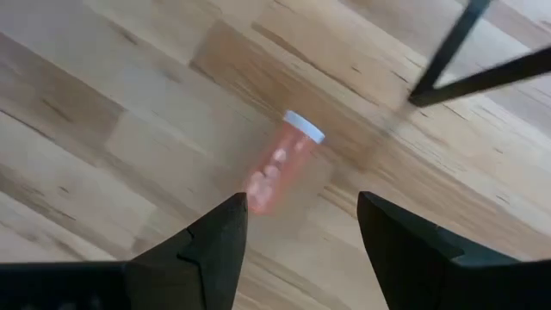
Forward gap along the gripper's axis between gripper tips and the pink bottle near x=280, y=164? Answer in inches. Around 3.0 inches.
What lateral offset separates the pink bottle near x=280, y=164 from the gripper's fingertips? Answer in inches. Left by 0.4 inches.
